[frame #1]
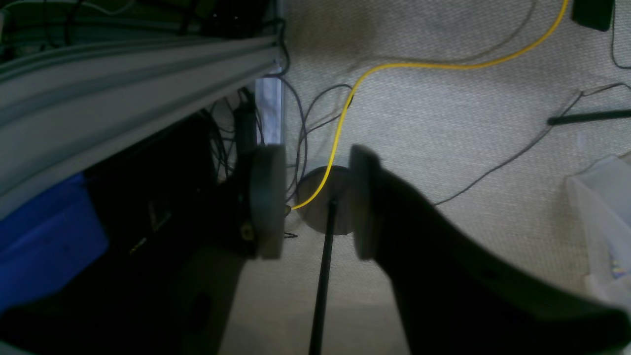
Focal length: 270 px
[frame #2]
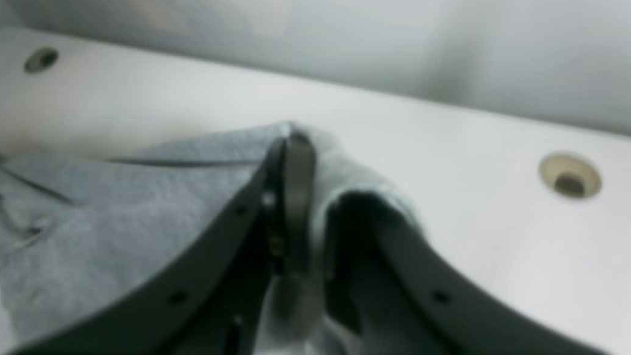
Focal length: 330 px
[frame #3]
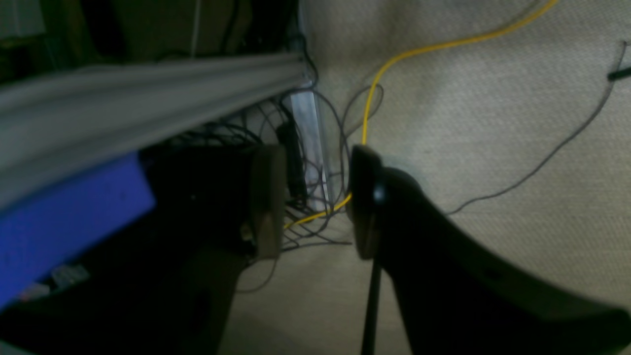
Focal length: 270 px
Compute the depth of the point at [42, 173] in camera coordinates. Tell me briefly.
15.4 centimeters or so.
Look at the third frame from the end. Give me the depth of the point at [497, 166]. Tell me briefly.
I'd say 55.4 centimeters.
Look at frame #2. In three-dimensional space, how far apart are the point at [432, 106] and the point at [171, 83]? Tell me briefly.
It comes to 44.2 centimeters.
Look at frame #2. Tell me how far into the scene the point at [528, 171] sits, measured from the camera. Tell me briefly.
41.4 centimeters.
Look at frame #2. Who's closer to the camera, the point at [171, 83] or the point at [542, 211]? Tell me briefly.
The point at [542, 211], it seems.
